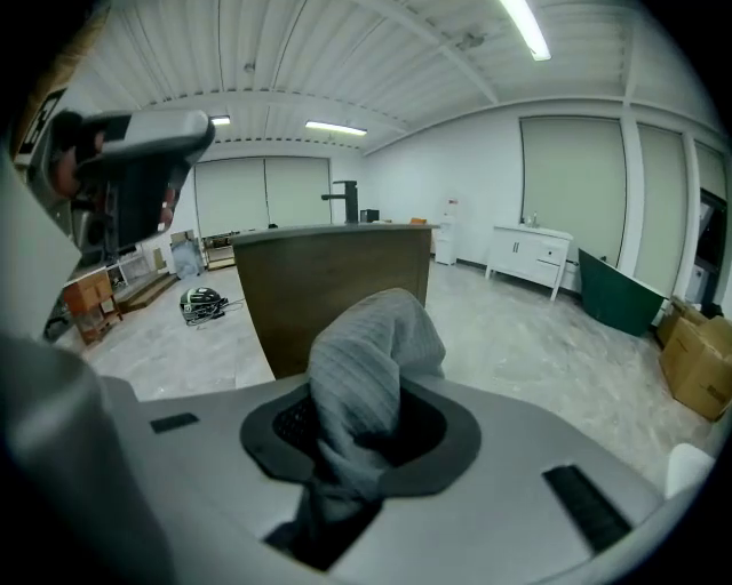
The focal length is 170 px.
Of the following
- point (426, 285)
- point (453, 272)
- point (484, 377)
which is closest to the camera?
point (426, 285)

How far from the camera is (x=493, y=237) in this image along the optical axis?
1.969 m

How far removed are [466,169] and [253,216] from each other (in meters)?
4.799

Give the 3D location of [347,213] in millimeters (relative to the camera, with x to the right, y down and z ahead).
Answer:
(-75, -316, 707)

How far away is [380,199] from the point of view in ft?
14.517

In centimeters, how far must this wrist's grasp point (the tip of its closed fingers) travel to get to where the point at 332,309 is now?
24.6

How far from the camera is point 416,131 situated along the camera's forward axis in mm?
2860

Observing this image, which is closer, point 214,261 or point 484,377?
point 484,377

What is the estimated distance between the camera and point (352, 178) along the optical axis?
4578 millimetres

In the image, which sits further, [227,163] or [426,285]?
[227,163]

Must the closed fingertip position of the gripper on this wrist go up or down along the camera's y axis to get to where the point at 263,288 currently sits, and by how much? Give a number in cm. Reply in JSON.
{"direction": "up", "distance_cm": 5.0}

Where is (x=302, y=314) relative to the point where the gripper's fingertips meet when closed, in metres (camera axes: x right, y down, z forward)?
(-0.109, 0.000, 0.205)

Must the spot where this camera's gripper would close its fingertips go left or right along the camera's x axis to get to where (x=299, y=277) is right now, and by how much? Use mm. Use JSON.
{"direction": "left", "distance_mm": 106}

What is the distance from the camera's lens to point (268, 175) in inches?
142.36

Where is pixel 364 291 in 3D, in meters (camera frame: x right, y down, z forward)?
(-0.001, 0.012, 0.381)

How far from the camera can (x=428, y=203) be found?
3.246 metres

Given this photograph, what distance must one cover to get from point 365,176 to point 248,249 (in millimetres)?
5498

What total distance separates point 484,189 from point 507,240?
1.088 meters

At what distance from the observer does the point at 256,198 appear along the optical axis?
144.48 inches

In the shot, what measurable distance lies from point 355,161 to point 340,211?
158.7cm

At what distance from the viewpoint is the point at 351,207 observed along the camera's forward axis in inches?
27.23

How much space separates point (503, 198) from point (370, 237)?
9.864 ft

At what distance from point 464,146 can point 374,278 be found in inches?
137.51

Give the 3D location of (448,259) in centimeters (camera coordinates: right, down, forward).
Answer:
(151.6, -47.7, 289.9)

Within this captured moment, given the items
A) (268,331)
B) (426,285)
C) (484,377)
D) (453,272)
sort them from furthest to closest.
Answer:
(453,272) → (484,377) → (426,285) → (268,331)

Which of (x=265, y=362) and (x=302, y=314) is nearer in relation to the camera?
(x=302, y=314)

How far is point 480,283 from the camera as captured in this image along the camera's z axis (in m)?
2.025
